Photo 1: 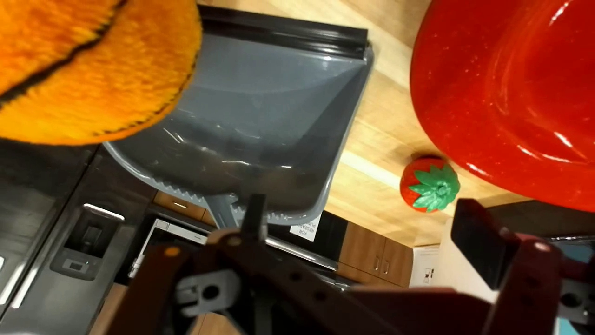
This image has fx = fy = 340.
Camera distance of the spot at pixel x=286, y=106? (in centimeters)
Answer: 26.4 centimetres.
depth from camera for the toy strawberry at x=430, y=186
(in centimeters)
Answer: 25.6 centimetres.
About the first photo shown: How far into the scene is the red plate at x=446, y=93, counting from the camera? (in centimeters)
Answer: 17.4 centimetres.
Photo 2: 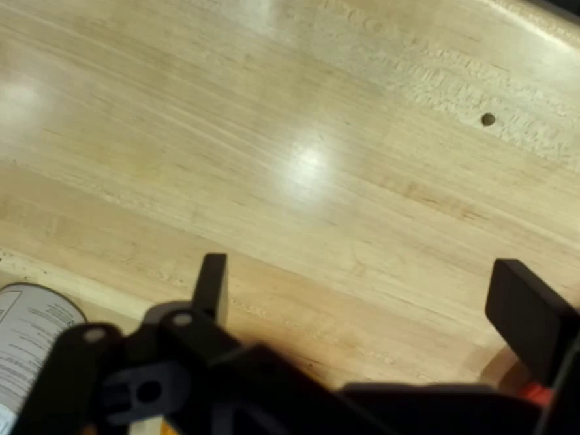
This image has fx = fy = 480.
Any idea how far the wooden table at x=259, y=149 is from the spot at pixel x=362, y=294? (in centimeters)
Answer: 12.0 centimetres.
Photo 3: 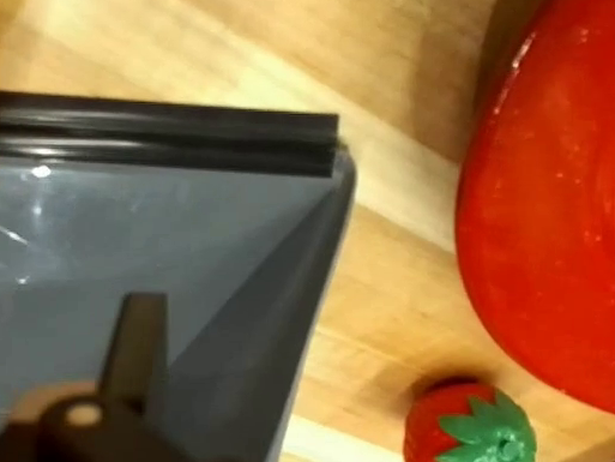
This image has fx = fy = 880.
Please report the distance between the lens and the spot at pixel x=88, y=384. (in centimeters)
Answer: 29.7 centimetres.
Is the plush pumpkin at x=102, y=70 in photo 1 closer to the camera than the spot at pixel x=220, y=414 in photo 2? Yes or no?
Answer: No.
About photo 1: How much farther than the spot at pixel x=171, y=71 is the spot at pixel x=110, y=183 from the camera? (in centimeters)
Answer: 196.0 centimetres.
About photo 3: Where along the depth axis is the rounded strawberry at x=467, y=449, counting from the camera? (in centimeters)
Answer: 28.7 centimetres.
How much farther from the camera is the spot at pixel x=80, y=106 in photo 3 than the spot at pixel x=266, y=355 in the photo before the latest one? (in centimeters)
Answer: 11.3 centimetres.
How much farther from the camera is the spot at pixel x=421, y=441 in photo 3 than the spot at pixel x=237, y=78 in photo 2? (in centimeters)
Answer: 7.1 centimetres.
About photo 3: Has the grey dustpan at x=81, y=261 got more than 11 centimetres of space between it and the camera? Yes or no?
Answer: Yes.
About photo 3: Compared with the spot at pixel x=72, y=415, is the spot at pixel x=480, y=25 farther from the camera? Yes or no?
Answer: Yes.
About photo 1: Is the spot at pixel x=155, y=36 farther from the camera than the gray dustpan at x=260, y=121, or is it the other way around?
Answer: The gray dustpan at x=260, y=121.
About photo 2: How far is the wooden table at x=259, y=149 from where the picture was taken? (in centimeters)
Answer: 25.2 centimetres.
